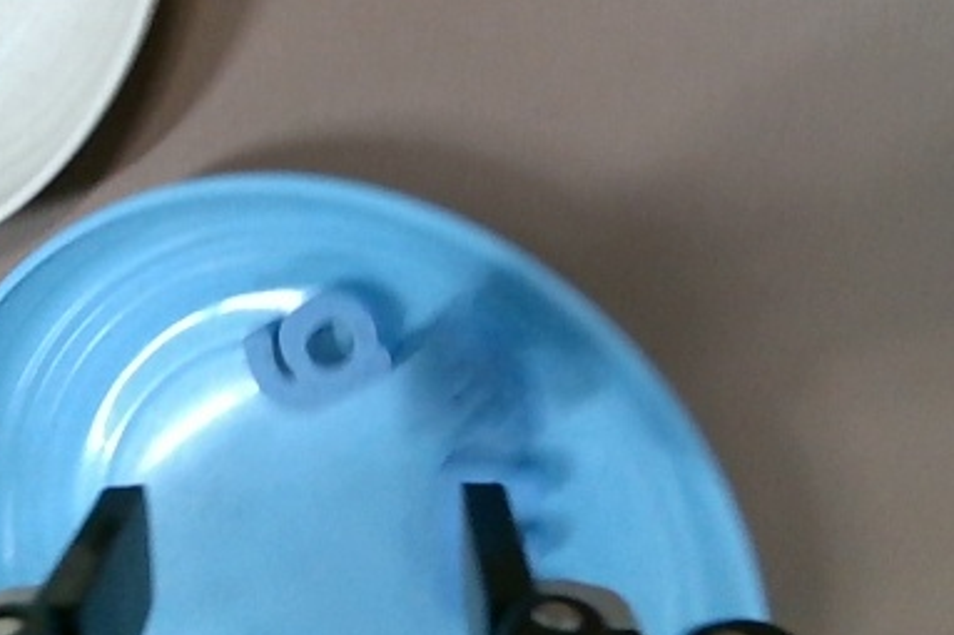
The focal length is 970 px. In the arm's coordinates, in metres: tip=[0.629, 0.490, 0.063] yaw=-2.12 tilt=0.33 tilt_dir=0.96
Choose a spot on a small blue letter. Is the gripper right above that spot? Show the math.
Small blue letter: at (320, 349)
Spot straight below the gripper: (399, 416)
Error right in the picture ≈ -0.017 m
Error up in the picture ≈ 0.015 m
Picture right, in the arm's axes = (cos(yaw), sin(yaw)) = (cos(-2.12), sin(-2.12)) = (-0.522, -0.853)
Picture up, in the arm's axes = (-sin(yaw), cos(yaw)) = (0.853, -0.522)
Move = error right × picture right + error up × picture up = -0.017 × (-0.522, -0.853) + 0.015 × (0.853, -0.522) = (0.022, 0.007) m
Goal = tip + move = (0.629, 0.490) + (0.022, 0.007) = (0.651, 0.497) m
Distance to move = √(0.022² + 0.007²) = 0.023 m
Lined up (within 0.02 m)? 0.023 ≥ 0.02, so no
